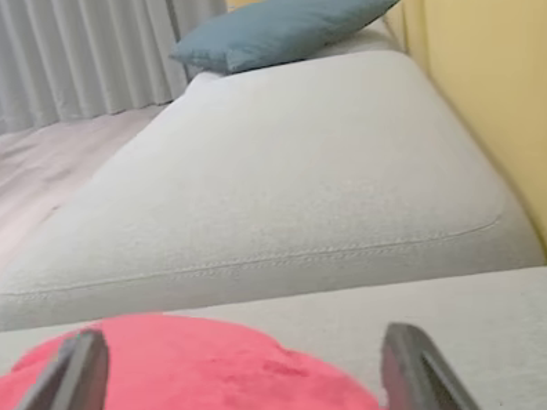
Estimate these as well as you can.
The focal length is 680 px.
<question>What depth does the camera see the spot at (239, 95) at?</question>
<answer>1.27 meters</answer>
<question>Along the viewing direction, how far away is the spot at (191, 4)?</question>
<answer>3.71 meters</answer>
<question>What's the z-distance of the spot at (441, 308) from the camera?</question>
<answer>0.39 meters</answer>
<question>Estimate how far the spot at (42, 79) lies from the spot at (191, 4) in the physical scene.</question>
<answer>0.94 meters</answer>
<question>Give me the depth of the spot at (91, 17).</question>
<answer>3.75 meters</answer>
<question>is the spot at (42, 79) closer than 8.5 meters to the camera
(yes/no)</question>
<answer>yes</answer>
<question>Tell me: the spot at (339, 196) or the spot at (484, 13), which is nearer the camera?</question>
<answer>the spot at (339, 196)</answer>
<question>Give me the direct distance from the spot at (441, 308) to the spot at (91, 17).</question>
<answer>3.69 meters</answer>
